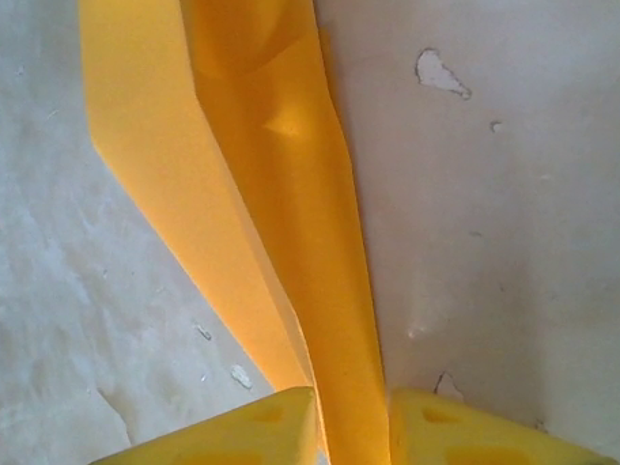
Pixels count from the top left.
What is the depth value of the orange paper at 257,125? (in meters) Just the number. 0.112
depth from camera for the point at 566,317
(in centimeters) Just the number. 7.5
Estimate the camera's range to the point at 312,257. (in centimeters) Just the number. 10.3
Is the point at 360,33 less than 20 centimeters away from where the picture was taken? Yes
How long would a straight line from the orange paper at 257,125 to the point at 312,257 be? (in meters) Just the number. 0.031
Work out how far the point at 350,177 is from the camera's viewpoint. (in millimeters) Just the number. 100
